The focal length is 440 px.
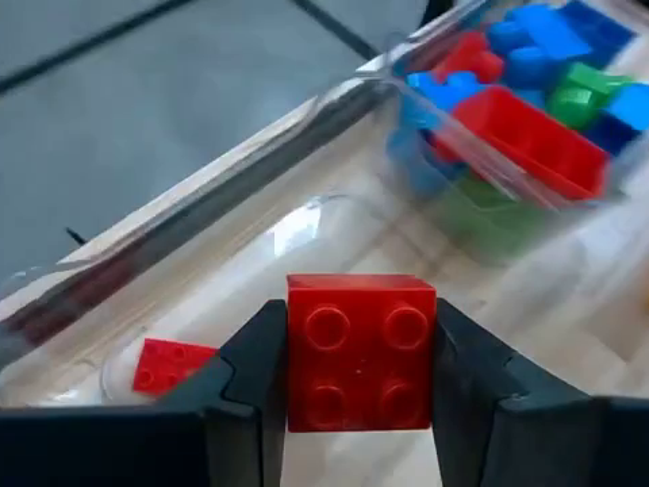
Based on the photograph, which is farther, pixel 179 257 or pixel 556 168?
pixel 179 257

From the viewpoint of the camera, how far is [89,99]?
1502mm

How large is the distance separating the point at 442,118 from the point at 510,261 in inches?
5.50

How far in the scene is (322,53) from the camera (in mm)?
1662

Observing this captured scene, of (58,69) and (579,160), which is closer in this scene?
(579,160)

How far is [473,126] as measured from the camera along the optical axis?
0.252 m

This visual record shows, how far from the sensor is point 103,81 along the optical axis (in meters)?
1.541

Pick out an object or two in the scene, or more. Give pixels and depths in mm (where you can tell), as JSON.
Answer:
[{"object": "clear bin", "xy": [212, 291]}, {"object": "small red four-stud brick", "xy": [358, 349], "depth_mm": 89}]

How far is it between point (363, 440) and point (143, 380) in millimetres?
136

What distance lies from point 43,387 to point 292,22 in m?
1.758

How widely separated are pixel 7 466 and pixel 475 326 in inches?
3.08

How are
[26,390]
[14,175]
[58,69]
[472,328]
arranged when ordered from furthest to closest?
[58,69] > [14,175] > [26,390] > [472,328]

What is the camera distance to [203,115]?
1.498m

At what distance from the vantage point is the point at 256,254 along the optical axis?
317 millimetres

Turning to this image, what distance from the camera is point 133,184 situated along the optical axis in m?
1.359

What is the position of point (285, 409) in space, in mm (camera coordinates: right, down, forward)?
(-8, 34, 90)

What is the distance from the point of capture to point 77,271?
288mm

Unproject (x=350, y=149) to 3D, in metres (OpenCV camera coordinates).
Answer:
(0.022, -0.079, 0.369)
